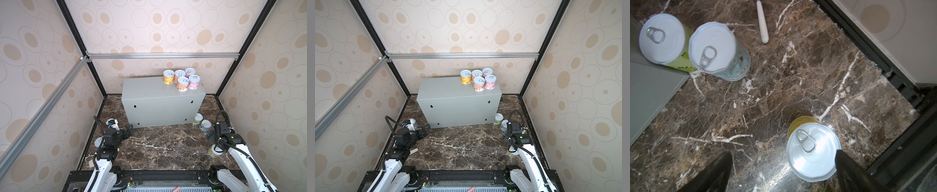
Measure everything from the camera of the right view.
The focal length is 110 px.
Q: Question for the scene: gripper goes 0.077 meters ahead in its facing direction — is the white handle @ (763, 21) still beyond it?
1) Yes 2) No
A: 1
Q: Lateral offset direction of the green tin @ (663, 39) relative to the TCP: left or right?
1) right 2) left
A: 2
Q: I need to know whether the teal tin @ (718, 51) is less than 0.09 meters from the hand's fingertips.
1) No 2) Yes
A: 1
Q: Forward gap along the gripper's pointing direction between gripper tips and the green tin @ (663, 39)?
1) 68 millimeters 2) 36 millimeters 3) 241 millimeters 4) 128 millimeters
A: 4
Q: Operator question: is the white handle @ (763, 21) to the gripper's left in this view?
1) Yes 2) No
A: 1
